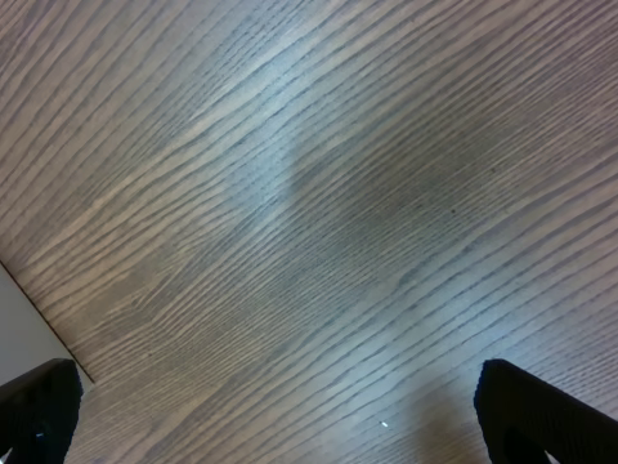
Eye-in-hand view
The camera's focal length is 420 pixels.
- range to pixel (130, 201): 0.282 meters
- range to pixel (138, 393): 0.327 meters
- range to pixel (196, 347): 0.311 meters
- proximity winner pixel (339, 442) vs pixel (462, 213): pixel (462, 213)
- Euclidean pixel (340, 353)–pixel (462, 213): 0.128 meters
